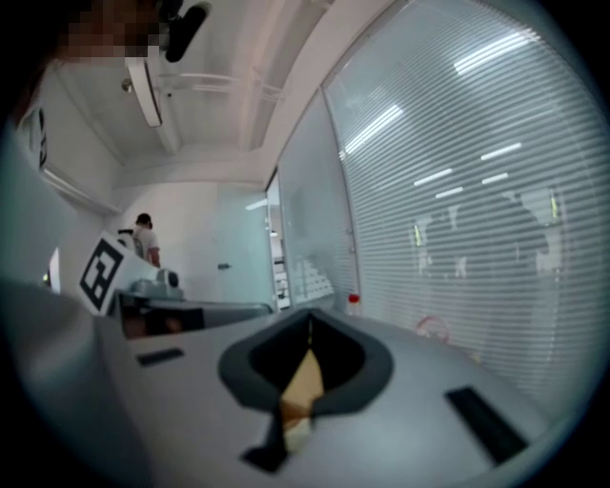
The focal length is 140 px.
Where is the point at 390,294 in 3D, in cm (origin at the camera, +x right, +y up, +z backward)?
(34.0, -22.7, -52.3)

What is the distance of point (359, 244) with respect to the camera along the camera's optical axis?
2.174ft

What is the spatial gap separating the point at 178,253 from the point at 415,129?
9.123 feet

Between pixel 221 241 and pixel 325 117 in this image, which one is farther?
pixel 221 241

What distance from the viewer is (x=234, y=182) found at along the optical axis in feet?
7.416

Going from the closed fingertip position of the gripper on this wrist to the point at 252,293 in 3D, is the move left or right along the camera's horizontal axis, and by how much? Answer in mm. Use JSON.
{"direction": "left", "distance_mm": 884}

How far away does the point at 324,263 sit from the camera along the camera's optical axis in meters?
0.927

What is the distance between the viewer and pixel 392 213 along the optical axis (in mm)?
506

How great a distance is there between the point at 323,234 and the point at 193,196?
2314mm

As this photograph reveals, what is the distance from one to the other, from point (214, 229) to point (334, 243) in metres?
2.001

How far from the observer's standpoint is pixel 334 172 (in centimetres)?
78.2

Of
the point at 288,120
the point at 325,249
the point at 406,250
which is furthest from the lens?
the point at 288,120

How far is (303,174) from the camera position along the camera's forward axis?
1124 millimetres

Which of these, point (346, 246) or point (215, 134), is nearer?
point (346, 246)

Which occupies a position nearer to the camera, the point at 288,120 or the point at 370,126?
the point at 370,126

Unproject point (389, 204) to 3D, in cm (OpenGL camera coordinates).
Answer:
(32.1, 13.8, -51.3)

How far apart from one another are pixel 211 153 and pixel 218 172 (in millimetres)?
484

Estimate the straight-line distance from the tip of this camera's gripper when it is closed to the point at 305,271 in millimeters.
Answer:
1111

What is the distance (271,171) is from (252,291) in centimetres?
189.8

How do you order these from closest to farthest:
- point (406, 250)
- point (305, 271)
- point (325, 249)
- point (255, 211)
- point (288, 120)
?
point (406, 250), point (325, 249), point (305, 271), point (288, 120), point (255, 211)

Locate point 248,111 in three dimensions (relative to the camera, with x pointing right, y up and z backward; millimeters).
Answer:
(-921, 1984, -1673)

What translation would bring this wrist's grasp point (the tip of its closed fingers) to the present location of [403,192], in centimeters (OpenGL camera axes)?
(35.8, 22.6, -34.7)

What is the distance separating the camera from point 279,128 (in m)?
1.602

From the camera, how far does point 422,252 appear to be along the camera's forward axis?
0.408 meters

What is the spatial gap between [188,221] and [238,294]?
139.7cm

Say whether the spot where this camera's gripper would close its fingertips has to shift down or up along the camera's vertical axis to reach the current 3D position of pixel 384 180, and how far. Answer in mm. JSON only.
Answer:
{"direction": "up", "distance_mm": 292}

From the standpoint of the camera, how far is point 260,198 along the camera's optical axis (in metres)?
2.419
